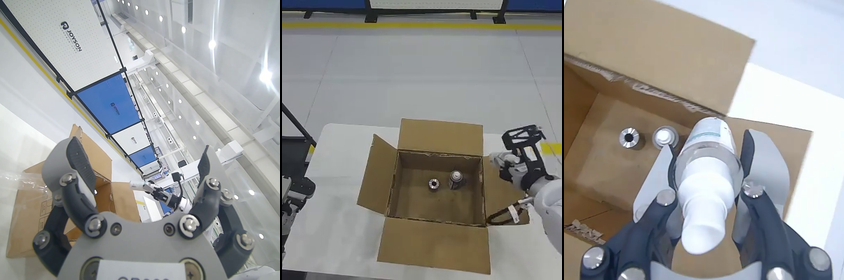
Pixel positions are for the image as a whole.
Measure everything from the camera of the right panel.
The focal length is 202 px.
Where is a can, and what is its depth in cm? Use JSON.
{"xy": [665, 136], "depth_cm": 33.5}
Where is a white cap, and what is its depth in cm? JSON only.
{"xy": [708, 162], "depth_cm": 9.6}
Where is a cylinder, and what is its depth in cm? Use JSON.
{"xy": [630, 138], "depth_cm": 40.4}
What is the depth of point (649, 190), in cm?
9.9
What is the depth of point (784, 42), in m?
1.194
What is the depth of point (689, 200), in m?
0.083
